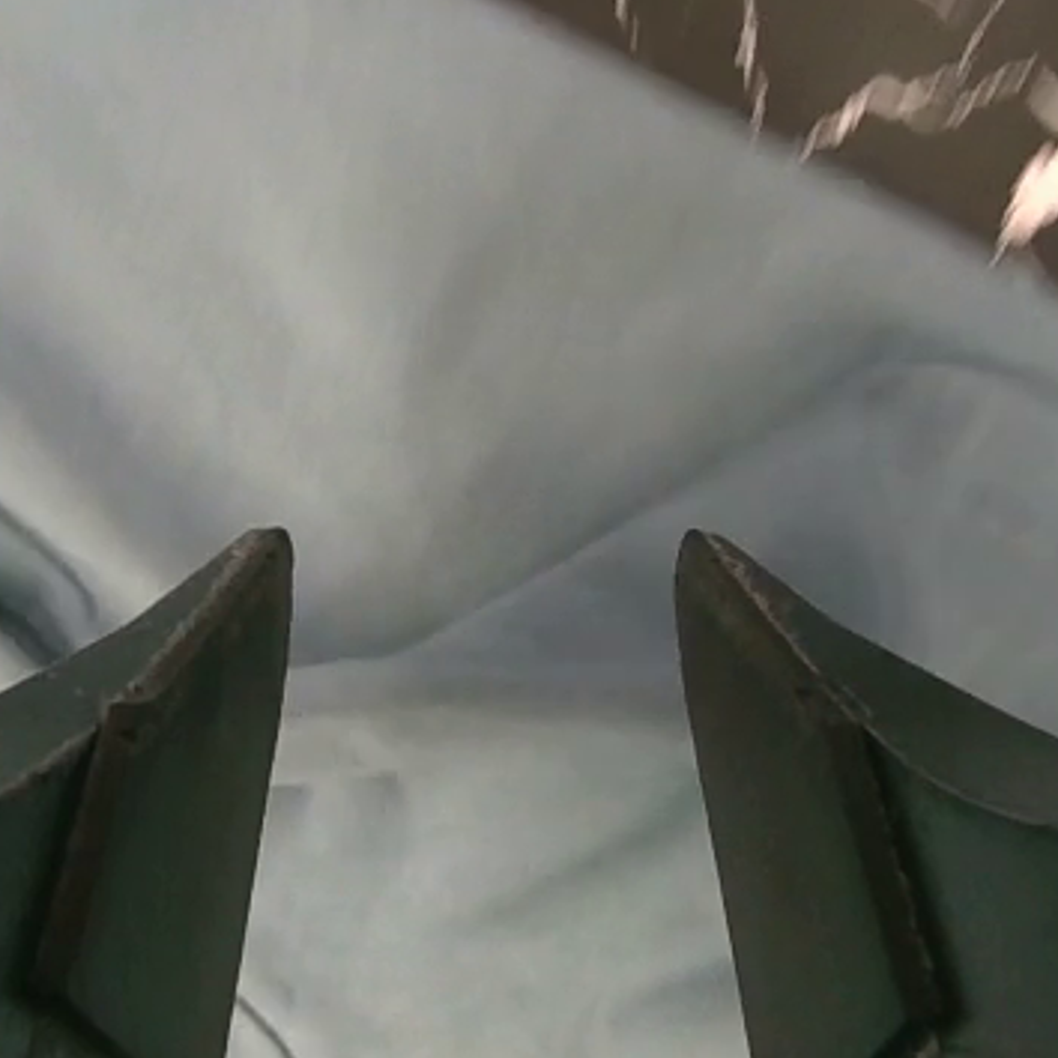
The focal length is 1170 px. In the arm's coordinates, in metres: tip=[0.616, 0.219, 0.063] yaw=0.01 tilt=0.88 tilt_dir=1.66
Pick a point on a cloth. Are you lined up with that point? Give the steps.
Cloth: at (34, 213)
Spot straight below the gripper: (510, 525)
Offset right in the picture: about -0.082 m
Offset up in the picture: about 0.054 m
Picture right, in the arm's axes = (cos(yaw), sin(yaw)) = (cos(0.01), sin(0.01)) = (1.000, 0.010)
Picture up, in the arm's axes = (-sin(yaw), cos(yaw)) = (-0.010, 1.000)
Move = offset right * picture right + offset up * picture up = -0.082 * (1.000, 0.010) + 0.054 * (-0.010, 1.000) = (-0.083, 0.053) m
Goal = tip + move = (0.616, 0.219) + (-0.083, 0.053) = (0.533, 0.272) m
Distance to move = sqrt((-0.083)^2 + 0.053^2) = 0.098 m
Lined up (within 0.02 m)? 0.098 >= 0.02, so no
